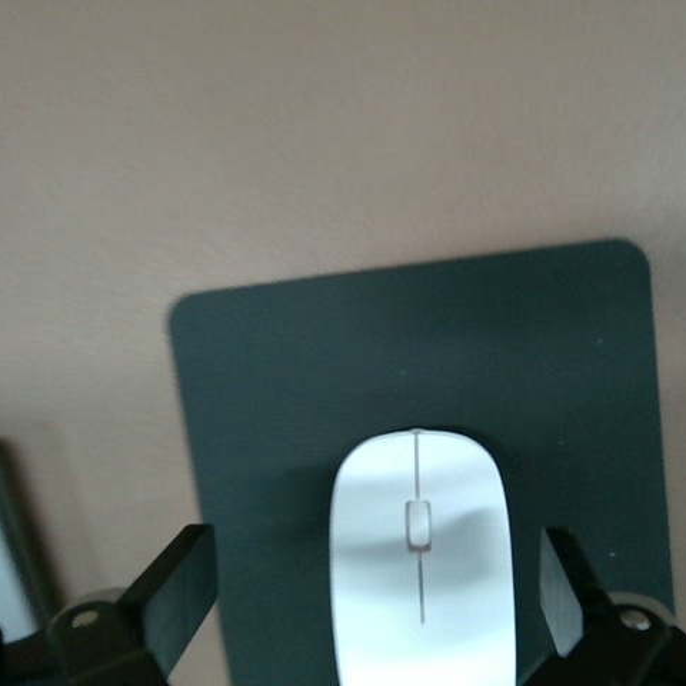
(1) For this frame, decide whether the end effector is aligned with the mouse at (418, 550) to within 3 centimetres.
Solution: Yes.
